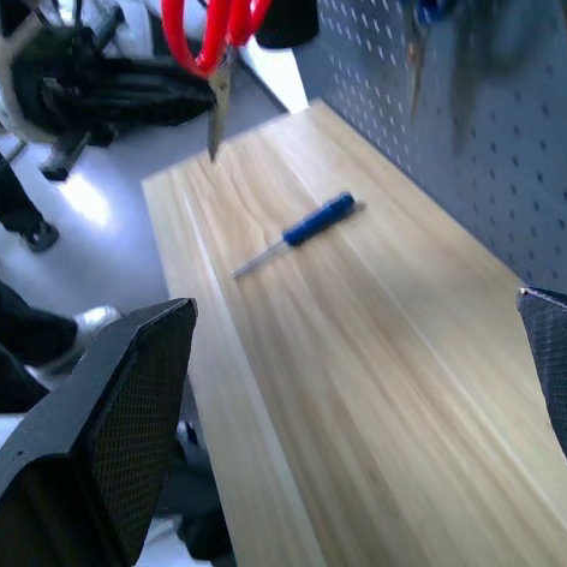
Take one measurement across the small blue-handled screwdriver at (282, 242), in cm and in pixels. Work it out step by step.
True span ≈ 14.9 cm
Edge pixels: (233, 273), (353, 199)
Span in pixels = √((353 - 233)² + (273 - 199)²) = 141 px
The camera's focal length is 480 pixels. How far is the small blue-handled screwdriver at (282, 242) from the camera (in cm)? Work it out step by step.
Distance = focal length × true span / span in pixels = 480 × 14.9 / 141 = 50.7 cm
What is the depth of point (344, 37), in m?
0.512
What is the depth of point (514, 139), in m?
0.311
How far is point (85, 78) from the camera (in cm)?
26.9
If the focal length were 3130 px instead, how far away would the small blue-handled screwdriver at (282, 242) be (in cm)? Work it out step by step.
Distance = focal length × true span / span in pixels = 3130 × 14.9 / 141 = 330.8 cm
